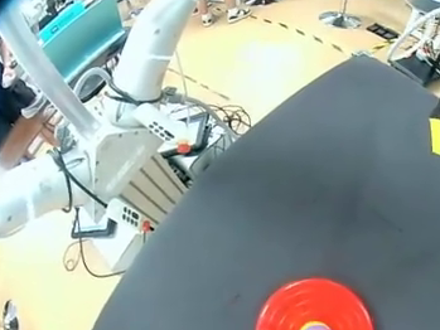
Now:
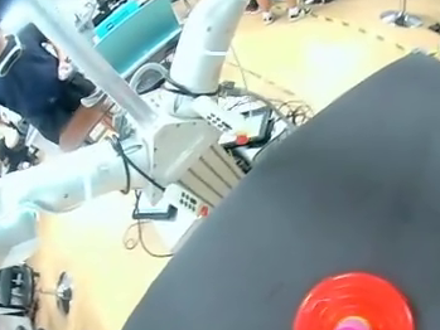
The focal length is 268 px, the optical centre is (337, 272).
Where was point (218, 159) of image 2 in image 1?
[158, 169]
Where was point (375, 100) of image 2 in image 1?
[319, 104]
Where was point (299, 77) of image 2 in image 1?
[236, 81]
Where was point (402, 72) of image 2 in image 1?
[347, 76]
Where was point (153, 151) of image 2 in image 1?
[94, 164]
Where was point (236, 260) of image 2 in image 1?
[187, 275]
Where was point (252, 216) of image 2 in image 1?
[201, 228]
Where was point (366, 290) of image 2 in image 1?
[322, 295]
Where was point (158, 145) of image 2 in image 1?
[100, 157]
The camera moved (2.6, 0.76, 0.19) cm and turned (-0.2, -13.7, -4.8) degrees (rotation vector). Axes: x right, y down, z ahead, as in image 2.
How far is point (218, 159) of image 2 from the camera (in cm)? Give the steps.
Match in image 1: (158, 169)
Lens distortion: too large to triangulate
Depth ≈ 58.1 cm
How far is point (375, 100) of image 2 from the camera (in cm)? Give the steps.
Match in image 1: (319, 104)
Lens distortion: too large to triangulate
Depth ≈ 42.9 cm
